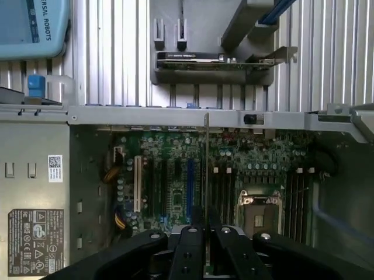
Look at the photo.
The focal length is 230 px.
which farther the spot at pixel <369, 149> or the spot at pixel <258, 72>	spot at pixel <258, 72>
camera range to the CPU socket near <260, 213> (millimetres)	376
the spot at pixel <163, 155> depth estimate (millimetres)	366
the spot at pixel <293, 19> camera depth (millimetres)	393
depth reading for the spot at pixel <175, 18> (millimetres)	371
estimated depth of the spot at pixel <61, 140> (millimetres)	213
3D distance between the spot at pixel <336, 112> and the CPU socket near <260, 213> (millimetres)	204
